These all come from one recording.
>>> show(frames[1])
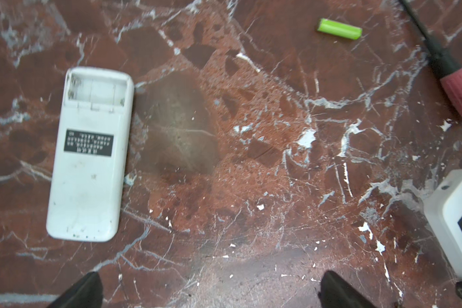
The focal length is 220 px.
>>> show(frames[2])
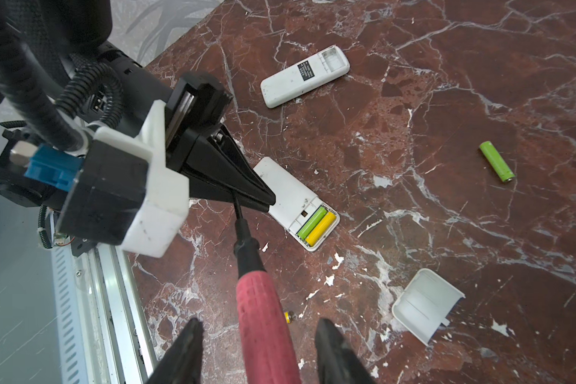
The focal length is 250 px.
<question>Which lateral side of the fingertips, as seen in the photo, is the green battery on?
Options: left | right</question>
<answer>right</answer>
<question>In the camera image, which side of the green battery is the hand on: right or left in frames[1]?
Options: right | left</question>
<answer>left</answer>
